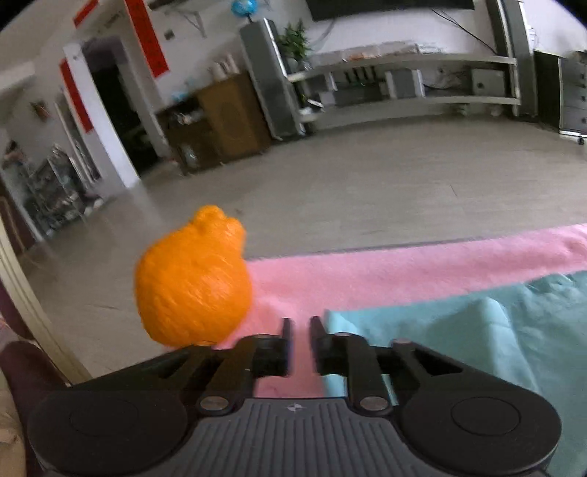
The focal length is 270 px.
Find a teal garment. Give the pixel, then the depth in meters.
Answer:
(477, 330), 0.149 meters

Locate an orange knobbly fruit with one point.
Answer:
[194,279]

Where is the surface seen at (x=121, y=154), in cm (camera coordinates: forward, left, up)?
(261.2, 199.8, 100.8)

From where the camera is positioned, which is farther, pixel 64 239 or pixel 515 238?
pixel 64 239

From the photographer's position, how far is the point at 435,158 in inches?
45.73

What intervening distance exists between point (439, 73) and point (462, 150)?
31.23 inches

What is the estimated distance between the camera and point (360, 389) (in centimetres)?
6.2

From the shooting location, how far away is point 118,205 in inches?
91.83

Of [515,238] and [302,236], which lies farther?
[302,236]

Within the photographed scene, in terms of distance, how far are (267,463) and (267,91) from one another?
1965 millimetres

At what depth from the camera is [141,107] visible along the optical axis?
270.8 cm

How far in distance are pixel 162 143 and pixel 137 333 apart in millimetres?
2819

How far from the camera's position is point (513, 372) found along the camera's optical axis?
0.116 m

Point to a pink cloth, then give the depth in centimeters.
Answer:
(404, 272), 21.9 centimeters

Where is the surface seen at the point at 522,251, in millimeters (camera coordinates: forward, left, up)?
(186, -211, -7)

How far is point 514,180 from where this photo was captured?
85.3cm

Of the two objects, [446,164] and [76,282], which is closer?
[446,164]

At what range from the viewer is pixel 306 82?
5.507 feet

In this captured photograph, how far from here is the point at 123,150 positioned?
264.3cm

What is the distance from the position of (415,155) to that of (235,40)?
59.36 inches
